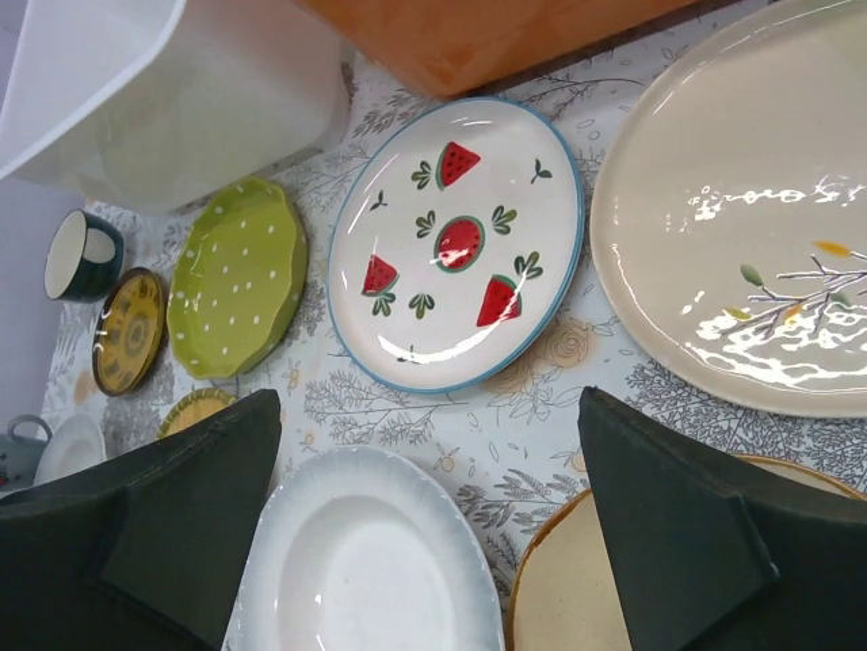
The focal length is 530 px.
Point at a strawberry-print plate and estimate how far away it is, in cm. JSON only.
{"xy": [455, 247], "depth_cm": 36.5}
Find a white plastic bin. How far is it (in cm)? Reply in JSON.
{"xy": [142, 105], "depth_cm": 38.1}
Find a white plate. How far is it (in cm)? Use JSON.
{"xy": [729, 200], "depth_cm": 27.3}
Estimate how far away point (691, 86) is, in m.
0.298
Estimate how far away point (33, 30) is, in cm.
54.5
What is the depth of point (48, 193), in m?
0.799
